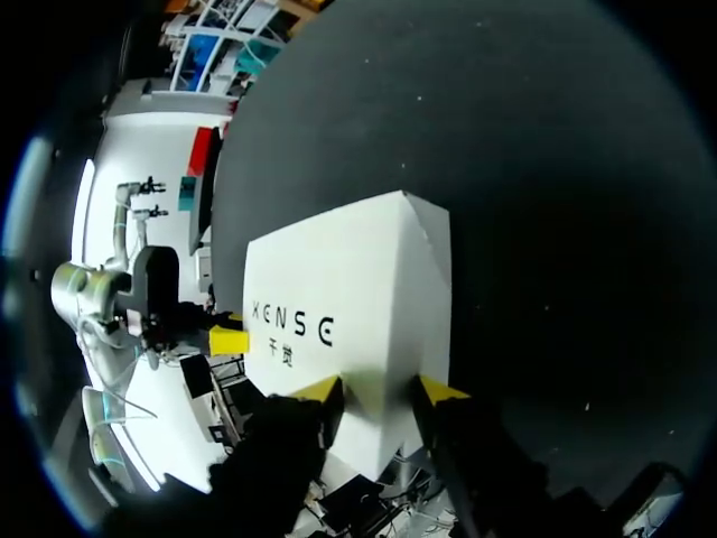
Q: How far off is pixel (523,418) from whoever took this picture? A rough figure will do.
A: 4 in
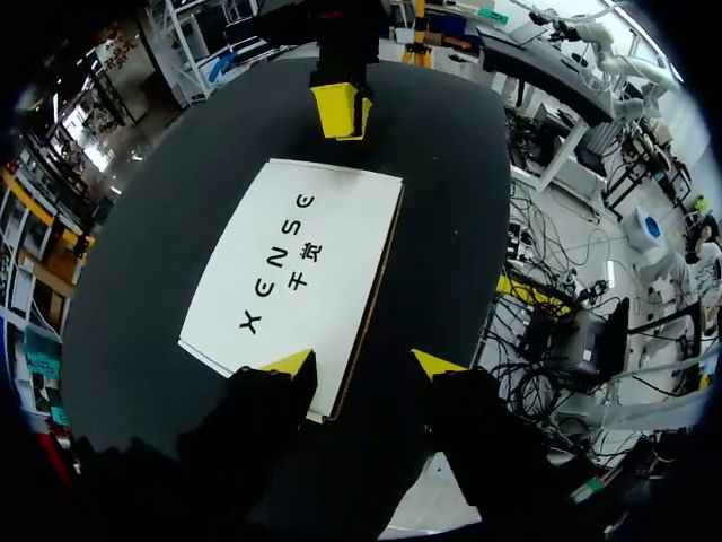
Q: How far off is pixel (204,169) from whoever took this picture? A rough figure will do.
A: 11 in
